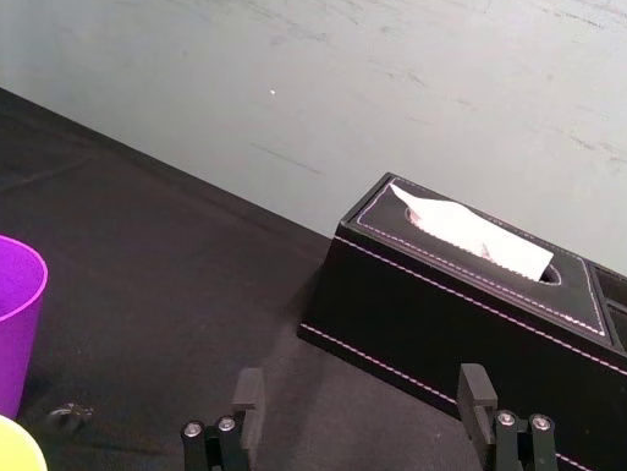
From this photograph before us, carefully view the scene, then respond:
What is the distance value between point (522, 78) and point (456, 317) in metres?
0.422

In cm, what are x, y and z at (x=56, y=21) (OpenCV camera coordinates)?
(-43.1, -36.0, 81.2)

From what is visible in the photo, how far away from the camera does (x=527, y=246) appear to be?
1.043 feet

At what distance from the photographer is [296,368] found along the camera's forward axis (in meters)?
0.315

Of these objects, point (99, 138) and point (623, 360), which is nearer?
point (623, 360)

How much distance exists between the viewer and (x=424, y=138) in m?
0.658

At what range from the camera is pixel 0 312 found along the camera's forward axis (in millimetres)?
232

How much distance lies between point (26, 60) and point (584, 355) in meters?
0.973

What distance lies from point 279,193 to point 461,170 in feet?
0.939

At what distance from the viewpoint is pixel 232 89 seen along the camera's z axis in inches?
29.05

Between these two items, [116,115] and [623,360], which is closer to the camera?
[623,360]

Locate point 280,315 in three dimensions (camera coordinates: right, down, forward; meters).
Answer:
(-0.024, 0.058, 0.356)

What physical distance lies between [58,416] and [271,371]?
11.9cm

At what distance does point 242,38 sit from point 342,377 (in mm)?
555

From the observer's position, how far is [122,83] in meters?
0.809

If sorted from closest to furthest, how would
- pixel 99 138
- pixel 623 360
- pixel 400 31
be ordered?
1. pixel 623 360
2. pixel 99 138
3. pixel 400 31

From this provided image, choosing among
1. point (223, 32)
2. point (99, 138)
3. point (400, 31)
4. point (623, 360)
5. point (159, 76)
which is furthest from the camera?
point (159, 76)

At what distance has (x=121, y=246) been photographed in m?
0.370

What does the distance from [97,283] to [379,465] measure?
0.215 metres

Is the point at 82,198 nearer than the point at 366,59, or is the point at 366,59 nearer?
the point at 82,198

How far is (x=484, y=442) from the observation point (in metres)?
0.148

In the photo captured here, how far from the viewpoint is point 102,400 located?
25.5 centimetres

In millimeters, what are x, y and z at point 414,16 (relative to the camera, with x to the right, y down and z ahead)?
(130, -281, 606)
